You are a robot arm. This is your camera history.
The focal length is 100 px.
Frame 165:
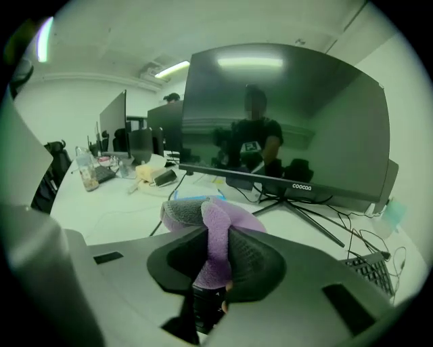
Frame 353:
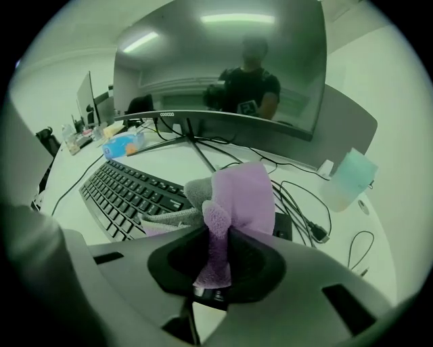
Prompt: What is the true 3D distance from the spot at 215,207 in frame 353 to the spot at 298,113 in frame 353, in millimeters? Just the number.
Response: 211

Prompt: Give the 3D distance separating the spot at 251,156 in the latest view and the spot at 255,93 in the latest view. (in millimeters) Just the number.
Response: 186

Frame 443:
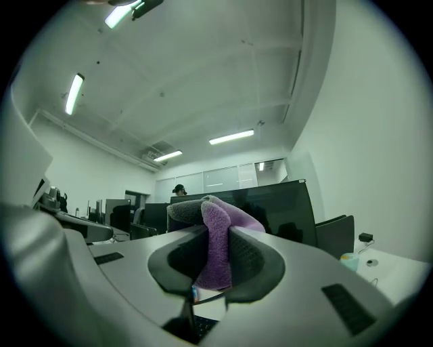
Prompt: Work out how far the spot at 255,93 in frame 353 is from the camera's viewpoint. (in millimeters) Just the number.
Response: 151

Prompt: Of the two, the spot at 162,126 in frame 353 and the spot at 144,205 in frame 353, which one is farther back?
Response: spot at 162,126 in frame 353

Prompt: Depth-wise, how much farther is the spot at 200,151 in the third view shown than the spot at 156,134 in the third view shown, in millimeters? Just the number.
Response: 834

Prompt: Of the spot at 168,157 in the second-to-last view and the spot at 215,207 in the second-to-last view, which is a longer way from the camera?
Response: spot at 168,157 in the second-to-last view

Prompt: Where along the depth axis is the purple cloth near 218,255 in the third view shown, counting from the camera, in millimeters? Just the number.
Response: 88

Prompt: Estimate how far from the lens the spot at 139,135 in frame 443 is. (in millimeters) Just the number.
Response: 3031

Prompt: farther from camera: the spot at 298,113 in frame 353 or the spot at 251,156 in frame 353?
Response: spot at 251,156 in frame 353

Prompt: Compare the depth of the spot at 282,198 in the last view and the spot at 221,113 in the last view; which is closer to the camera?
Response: spot at 282,198 in the last view

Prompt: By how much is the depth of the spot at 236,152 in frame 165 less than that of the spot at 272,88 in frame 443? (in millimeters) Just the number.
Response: 1909

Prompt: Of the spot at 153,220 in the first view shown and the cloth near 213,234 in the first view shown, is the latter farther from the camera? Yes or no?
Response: No.

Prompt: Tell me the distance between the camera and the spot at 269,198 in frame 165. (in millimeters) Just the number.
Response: 342

